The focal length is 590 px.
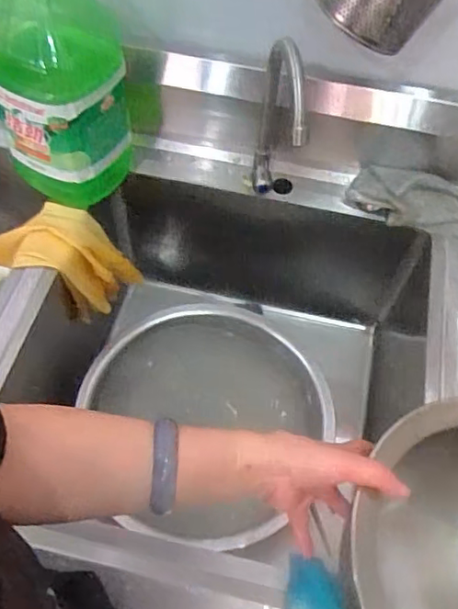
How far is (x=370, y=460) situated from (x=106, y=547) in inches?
12.07

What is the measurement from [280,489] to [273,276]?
26.88 inches

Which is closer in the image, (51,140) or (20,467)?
(20,467)

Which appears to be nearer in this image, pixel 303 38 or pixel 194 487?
pixel 194 487

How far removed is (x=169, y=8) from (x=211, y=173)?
0.24 m

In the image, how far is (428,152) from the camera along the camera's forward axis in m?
0.86

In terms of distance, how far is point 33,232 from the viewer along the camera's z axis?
83.1cm

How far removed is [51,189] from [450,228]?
0.59 m

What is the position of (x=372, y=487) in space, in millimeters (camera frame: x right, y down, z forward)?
(112, 143, 463)

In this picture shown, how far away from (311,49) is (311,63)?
24 mm

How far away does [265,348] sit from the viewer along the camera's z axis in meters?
1.00

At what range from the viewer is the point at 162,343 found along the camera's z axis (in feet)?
3.31

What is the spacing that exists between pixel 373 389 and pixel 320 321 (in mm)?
168

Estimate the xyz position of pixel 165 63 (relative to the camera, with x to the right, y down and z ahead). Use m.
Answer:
(-0.093, -0.351, 0.848)

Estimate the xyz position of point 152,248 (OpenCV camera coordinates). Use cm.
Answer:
(-14.2, -10.4, 108.7)

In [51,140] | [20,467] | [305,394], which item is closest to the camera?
[20,467]

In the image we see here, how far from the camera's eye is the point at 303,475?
46.5cm

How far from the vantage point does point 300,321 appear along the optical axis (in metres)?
1.12

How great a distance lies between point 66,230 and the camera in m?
0.84

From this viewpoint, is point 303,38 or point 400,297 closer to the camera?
point 303,38

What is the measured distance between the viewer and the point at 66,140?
74.8 cm

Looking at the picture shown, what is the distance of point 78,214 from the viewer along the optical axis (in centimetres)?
85.7

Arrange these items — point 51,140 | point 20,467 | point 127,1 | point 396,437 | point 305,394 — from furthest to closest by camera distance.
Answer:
1. point 305,394
2. point 127,1
3. point 51,140
4. point 396,437
5. point 20,467
